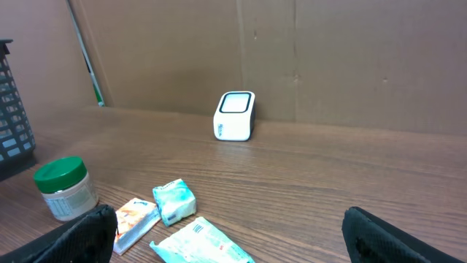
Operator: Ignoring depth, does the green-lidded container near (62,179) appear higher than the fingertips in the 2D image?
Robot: Yes.
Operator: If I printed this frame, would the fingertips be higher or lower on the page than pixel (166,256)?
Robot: Higher.
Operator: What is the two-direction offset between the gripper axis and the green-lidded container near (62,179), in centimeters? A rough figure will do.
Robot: 25 cm left, 14 cm down.
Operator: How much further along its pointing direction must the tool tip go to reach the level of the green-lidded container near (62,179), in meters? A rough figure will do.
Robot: Roughly 0.21 m.
